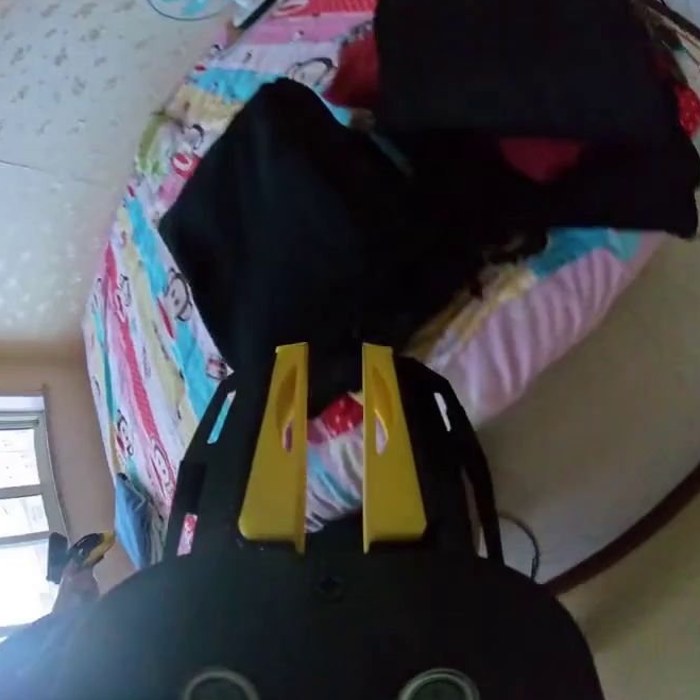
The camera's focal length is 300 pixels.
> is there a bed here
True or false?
True.
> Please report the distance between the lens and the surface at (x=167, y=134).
Maybe 851mm.
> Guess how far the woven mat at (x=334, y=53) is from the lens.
I can't spot any woven mat.
